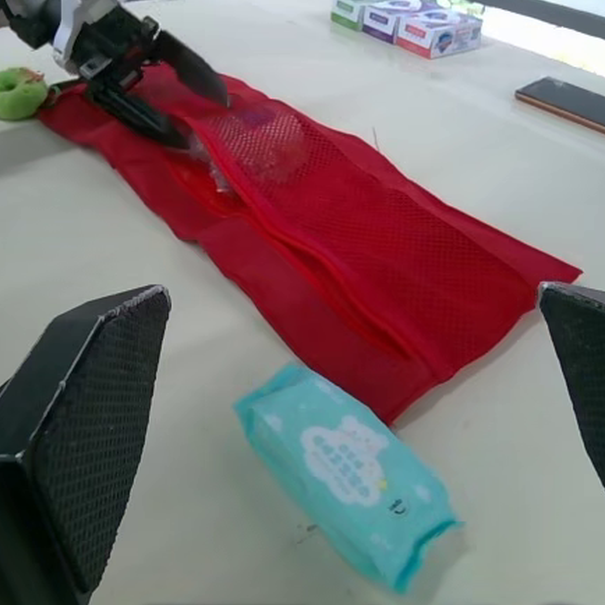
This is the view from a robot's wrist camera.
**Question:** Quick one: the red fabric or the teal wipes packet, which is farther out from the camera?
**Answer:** the red fabric

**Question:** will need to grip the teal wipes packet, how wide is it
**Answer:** 4.7 cm

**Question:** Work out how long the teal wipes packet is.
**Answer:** 9.4 cm

